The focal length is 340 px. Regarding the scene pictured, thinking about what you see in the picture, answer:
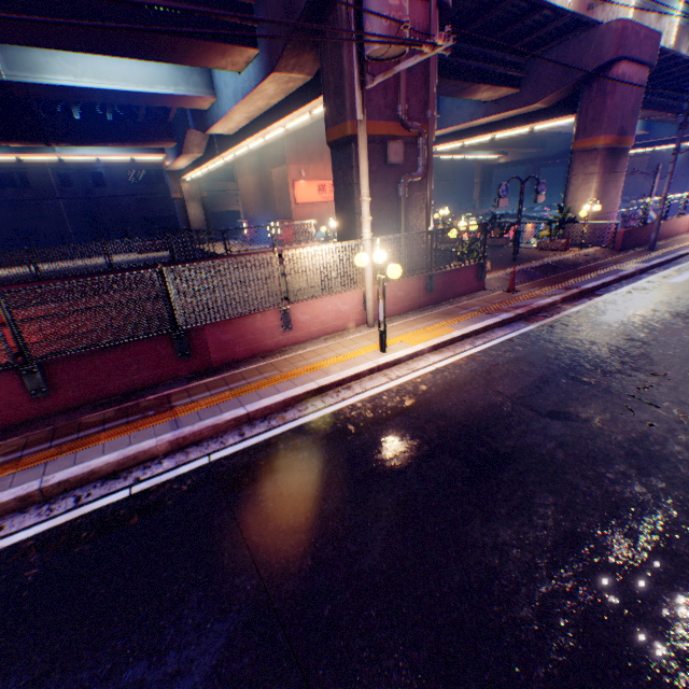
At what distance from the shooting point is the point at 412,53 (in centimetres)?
941

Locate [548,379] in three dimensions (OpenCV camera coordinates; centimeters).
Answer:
(383, 66, 646)

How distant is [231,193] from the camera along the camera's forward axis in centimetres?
4631

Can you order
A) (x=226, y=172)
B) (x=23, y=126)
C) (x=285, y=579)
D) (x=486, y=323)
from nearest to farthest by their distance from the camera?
(x=285, y=579) → (x=486, y=323) → (x=23, y=126) → (x=226, y=172)

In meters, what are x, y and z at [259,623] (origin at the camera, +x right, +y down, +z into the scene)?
(-0.73, 2.43, 2.99)

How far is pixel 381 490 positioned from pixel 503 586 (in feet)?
5.10

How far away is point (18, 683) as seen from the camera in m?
2.72

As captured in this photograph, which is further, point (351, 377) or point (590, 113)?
point (590, 113)

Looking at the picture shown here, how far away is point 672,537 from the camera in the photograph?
344 cm

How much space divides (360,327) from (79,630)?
729 centimetres

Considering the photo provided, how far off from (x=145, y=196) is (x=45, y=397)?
1736 inches

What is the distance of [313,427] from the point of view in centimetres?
558

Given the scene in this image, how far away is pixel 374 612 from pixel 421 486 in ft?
5.14

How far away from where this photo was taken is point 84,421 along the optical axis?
5.86 metres

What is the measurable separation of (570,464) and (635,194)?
61037 mm

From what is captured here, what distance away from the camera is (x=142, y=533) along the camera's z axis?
3.94m

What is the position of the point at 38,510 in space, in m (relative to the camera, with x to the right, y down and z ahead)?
(-3.86, 2.10, 4.34)

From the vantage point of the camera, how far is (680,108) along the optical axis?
27.8 m

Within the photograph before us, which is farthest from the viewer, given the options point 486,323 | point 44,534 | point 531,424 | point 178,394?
point 486,323

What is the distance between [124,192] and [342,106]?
4171cm

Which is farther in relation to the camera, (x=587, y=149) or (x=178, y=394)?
(x=587, y=149)

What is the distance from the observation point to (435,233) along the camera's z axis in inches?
377
